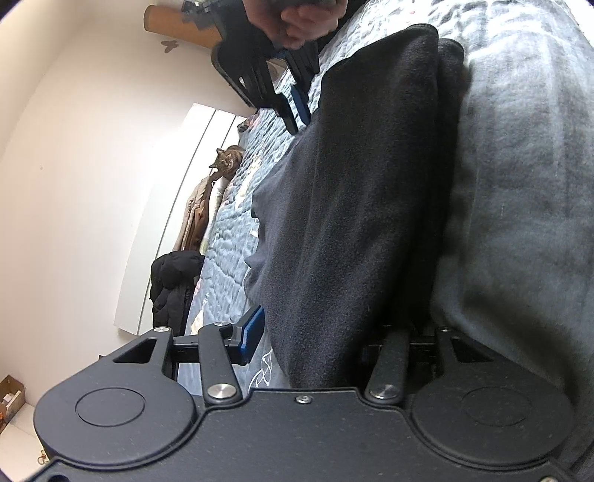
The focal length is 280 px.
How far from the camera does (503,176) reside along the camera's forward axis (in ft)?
0.291

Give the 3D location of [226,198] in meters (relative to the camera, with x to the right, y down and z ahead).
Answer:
(-0.382, -0.224, 1.330)

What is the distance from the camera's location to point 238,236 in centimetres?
63.6

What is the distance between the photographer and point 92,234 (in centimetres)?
149.0

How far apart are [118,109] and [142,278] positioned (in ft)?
4.155

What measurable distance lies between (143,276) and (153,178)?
661 millimetres

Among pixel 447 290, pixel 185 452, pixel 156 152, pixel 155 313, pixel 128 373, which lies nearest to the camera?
pixel 185 452

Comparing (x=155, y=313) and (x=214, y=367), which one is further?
(x=155, y=313)

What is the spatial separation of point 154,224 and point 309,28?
1767 mm

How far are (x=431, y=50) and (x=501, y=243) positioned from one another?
0.096 metres

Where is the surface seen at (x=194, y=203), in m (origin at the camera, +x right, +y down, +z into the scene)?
(-0.624, -0.233, 1.495)

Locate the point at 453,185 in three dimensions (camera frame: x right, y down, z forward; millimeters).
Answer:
(70, -27, 114)

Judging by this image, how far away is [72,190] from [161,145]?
2.445 feet

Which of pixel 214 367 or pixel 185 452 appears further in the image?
pixel 214 367

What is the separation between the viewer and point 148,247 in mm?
1609

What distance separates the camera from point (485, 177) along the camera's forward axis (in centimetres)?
9.7

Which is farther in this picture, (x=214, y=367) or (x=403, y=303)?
(x=403, y=303)

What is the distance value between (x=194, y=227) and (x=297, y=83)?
4.294ft

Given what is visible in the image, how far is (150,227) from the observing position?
1618 mm

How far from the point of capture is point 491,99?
9.9 cm

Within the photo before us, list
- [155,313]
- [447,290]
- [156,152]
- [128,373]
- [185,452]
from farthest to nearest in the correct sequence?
[156,152] > [155,313] > [447,290] > [128,373] > [185,452]

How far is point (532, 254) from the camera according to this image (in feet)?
0.233

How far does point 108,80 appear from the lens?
147.5 cm
